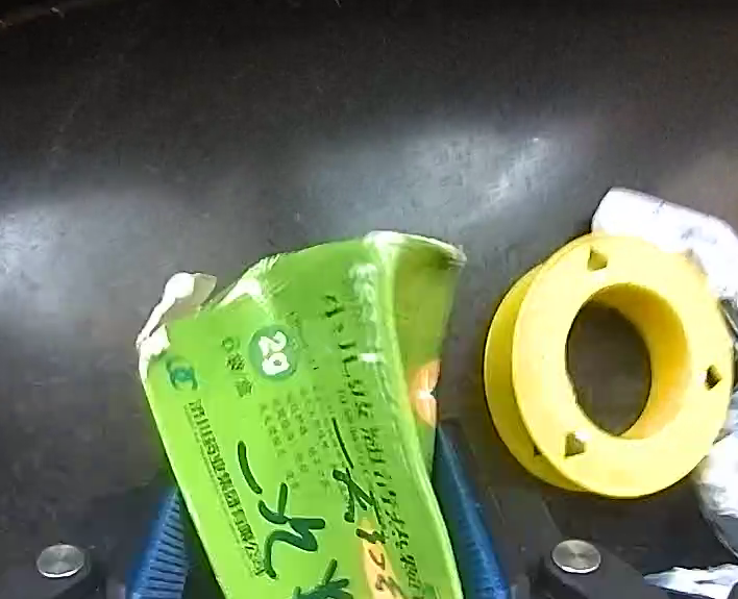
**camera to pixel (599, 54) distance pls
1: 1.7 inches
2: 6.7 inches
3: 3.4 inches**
2

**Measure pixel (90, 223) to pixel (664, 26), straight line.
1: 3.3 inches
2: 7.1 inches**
2

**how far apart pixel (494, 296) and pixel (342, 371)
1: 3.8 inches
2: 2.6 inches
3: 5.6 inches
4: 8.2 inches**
2

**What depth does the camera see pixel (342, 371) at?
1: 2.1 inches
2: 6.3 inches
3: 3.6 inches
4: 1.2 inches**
3

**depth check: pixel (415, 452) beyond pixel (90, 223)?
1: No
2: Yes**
1

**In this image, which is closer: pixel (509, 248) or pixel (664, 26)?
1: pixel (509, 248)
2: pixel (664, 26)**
1

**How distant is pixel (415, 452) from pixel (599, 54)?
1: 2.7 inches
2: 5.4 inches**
2

